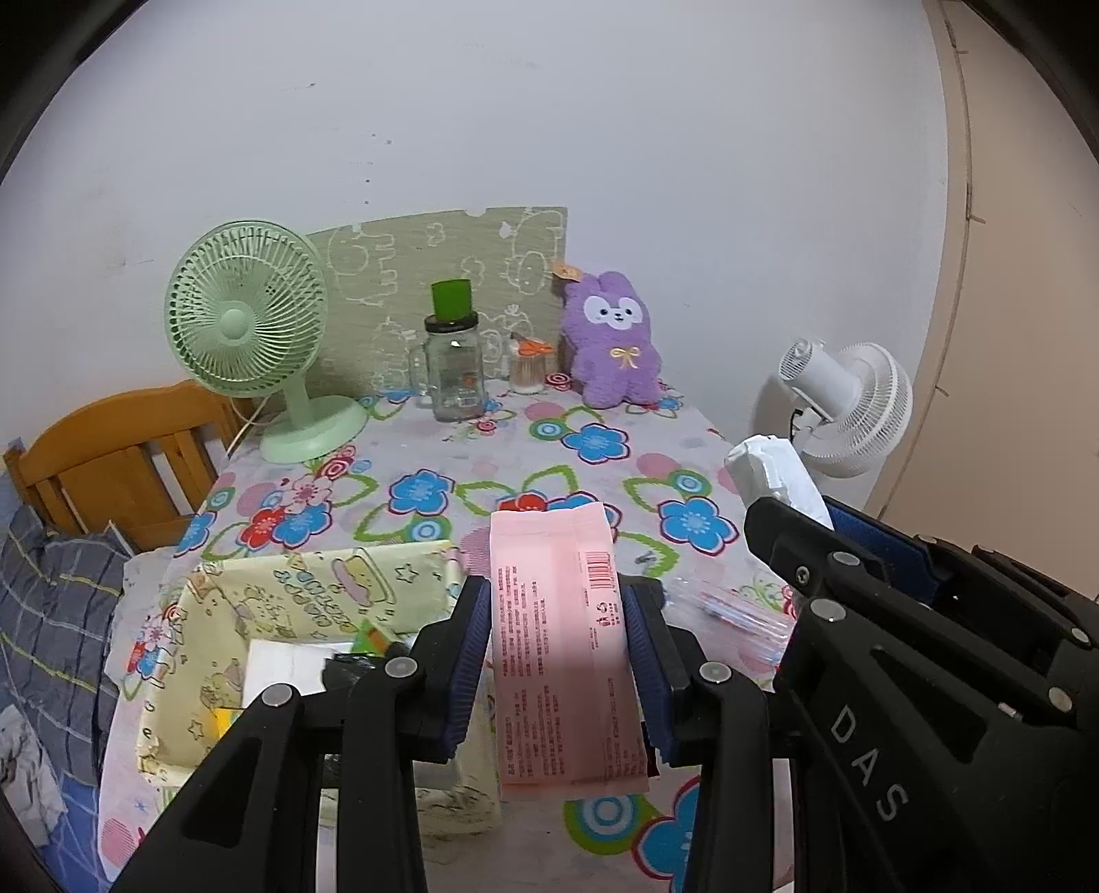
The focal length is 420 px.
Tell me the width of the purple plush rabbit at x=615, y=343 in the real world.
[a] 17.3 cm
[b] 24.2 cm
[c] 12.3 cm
[c] 12.3 cm
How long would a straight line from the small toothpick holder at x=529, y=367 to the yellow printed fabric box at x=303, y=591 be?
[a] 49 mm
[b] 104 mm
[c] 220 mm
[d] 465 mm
[d] 465 mm
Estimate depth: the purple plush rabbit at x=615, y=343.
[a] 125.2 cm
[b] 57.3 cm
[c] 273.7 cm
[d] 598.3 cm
[b] 57.3 cm
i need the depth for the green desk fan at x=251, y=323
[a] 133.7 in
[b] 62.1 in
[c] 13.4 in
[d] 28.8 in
[c] 13.4 in
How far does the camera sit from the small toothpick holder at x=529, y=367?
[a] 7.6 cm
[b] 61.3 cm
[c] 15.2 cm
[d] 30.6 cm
[b] 61.3 cm
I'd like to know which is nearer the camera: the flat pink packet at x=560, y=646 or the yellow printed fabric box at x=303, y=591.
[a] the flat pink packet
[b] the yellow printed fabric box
[a] the flat pink packet
